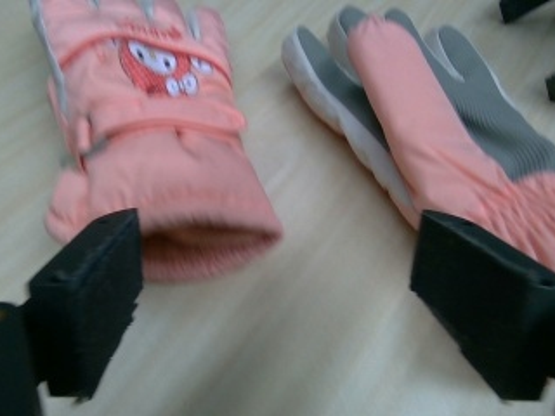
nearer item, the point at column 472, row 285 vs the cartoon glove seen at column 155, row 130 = point at column 472, row 285
